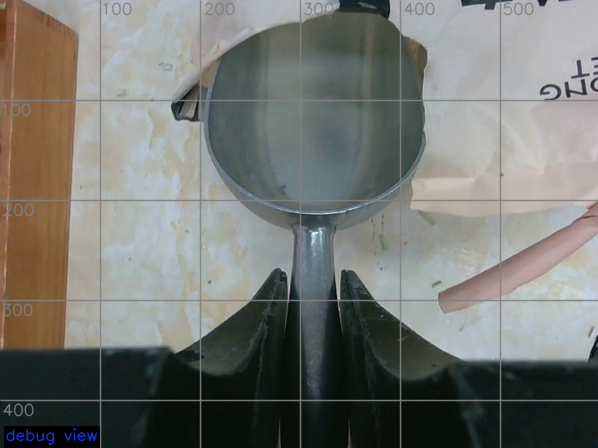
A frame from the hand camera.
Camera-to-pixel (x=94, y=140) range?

Around 291 millimetres

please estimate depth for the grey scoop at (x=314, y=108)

Around 175 millimetres

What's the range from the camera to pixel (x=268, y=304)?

Around 110 millimetres

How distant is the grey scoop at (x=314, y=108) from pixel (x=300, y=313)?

Around 96 millimetres

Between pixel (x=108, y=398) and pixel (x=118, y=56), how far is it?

Around 309 millimetres

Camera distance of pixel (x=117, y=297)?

Around 287 millimetres

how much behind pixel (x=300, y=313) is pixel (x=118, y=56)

Around 166 millimetres

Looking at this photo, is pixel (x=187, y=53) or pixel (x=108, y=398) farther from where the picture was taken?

Pixel (x=187, y=53)

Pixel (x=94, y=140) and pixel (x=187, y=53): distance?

Around 92 millimetres

